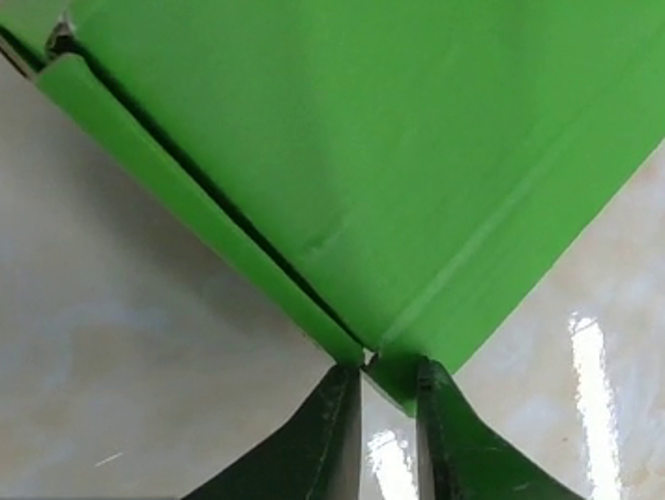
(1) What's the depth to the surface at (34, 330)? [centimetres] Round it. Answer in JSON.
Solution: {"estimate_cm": 13}
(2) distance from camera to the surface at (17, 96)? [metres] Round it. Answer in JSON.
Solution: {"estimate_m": 0.12}
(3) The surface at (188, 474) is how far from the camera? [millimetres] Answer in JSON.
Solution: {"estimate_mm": 154}
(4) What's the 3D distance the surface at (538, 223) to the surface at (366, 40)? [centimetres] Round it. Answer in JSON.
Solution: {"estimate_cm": 6}
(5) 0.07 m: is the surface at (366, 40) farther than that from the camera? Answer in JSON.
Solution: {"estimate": true}
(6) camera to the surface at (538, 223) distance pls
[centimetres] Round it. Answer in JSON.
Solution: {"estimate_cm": 15}
